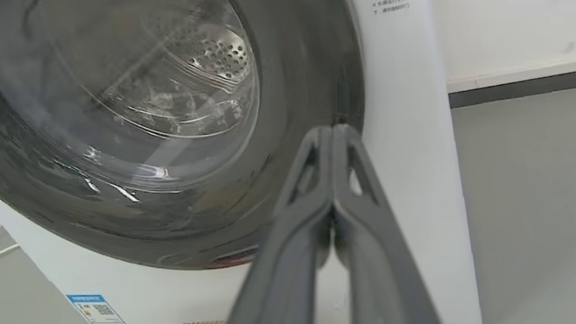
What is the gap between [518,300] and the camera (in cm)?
61.1

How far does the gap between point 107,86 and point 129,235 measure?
175 mm

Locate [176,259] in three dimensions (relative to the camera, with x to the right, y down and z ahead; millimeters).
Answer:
(-129, 111, 526)

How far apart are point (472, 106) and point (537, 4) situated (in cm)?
27.7

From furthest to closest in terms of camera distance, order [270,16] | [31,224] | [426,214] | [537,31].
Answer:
[537,31] > [31,224] > [426,214] > [270,16]

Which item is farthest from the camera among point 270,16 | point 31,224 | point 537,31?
point 537,31

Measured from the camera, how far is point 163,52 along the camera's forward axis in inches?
17.85

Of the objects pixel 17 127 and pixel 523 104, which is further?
pixel 523 104

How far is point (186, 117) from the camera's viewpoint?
0.502 metres

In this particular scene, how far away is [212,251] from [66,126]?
0.232 m

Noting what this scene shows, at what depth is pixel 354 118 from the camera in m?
0.354

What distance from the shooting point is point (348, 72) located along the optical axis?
0.328 m

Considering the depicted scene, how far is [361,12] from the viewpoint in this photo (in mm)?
340

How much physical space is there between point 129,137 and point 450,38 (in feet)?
2.367

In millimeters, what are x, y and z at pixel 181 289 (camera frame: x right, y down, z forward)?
(-148, 175, 636)

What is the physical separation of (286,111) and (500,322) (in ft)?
1.496

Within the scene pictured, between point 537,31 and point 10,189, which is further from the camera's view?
point 537,31

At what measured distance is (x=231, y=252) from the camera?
492mm

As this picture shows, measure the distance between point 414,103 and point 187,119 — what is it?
0.260 m

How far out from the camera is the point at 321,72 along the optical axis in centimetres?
33.6

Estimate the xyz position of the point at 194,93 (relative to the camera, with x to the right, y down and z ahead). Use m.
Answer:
(-0.103, -0.078, 0.480)

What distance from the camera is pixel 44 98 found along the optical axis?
51.7cm

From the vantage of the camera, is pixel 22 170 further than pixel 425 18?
Yes
